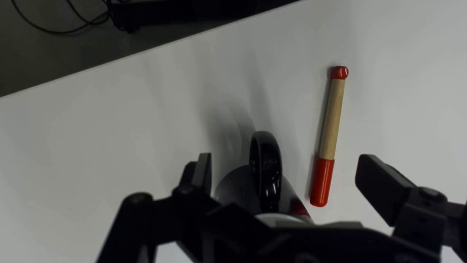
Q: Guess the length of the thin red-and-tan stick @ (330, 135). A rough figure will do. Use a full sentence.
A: At its longest, the thin red-and-tan stick @ (330, 135) measures roughly 14 centimeters.
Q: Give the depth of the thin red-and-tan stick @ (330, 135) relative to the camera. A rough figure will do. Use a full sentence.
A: The distance between the lens and the thin red-and-tan stick @ (330, 135) is 26 centimeters.
